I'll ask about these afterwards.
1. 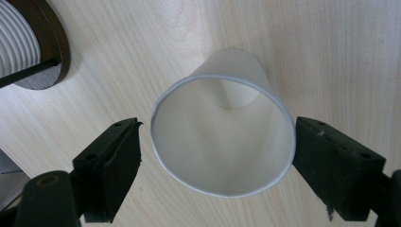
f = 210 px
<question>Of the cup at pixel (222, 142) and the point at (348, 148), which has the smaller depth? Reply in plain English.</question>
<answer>Going with the point at (348, 148).</answer>
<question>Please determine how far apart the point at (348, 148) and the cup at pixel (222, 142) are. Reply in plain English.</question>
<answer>Somewhere around 8.1 cm.</answer>
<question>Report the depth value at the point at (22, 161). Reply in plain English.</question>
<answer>It's about 31.1 cm away.</answer>
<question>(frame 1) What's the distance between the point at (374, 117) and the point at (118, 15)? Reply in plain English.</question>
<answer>About 22.7 cm apart.</answer>
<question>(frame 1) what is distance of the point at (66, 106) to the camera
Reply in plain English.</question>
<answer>The point at (66, 106) sits about 23.3 cm away.</answer>
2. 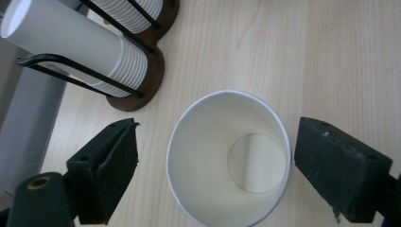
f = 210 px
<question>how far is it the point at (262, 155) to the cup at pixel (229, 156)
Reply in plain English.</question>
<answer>It's about 3.2 cm.</answer>
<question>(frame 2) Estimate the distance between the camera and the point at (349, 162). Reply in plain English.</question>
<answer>It's 6.4 cm away.</answer>
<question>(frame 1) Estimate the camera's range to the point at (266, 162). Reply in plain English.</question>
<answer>Looks like 9.8 cm.</answer>
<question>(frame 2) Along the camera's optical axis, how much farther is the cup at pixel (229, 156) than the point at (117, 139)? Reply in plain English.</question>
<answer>Roughly 12.4 cm.</answer>
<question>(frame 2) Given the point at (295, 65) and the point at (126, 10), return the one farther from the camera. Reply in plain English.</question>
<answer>the point at (126, 10)</answer>
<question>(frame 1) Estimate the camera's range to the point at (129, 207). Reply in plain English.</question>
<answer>The point at (129, 207) sits about 31.8 cm away.</answer>
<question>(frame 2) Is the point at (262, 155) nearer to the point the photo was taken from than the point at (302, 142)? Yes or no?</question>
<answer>No.</answer>
